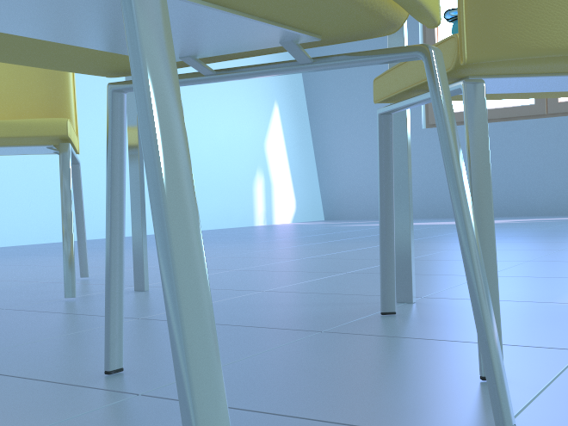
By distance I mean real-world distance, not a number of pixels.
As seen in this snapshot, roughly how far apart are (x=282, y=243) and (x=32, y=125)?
1857 mm

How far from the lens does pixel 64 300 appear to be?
61.8 inches

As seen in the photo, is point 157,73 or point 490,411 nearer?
point 157,73

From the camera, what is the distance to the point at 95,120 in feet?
14.8

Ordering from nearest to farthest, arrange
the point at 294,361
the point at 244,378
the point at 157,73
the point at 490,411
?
the point at 157,73 < the point at 490,411 < the point at 244,378 < the point at 294,361

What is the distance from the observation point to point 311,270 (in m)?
2.04

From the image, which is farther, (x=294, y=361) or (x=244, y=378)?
(x=294, y=361)

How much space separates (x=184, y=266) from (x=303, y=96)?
6.39 m

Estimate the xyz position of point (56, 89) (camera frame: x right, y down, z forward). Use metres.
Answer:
(-0.58, -0.31, 1.94)

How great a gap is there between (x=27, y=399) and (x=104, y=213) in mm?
3872

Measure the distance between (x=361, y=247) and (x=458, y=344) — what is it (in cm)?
193

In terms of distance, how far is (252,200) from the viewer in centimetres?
576

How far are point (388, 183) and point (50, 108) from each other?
1076 millimetres

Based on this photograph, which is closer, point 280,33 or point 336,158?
point 280,33

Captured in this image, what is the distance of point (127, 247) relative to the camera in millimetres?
3484

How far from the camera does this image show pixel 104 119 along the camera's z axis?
15.0ft

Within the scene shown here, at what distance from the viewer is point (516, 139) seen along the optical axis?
5.73 meters

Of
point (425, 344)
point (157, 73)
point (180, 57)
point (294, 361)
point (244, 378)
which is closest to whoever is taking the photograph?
point (157, 73)

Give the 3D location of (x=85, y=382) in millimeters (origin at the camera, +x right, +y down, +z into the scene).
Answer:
(-218, 186, 830)

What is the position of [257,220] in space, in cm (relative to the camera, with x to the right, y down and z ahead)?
(-20, 6, 581)

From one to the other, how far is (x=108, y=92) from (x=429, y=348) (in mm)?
497

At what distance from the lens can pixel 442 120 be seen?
614 millimetres

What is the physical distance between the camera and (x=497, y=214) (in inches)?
229
